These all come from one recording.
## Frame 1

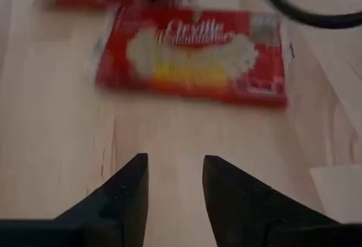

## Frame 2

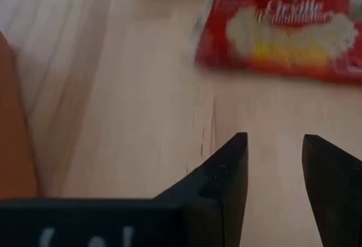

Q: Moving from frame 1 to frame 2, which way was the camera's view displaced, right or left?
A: left
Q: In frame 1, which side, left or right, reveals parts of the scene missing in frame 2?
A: right
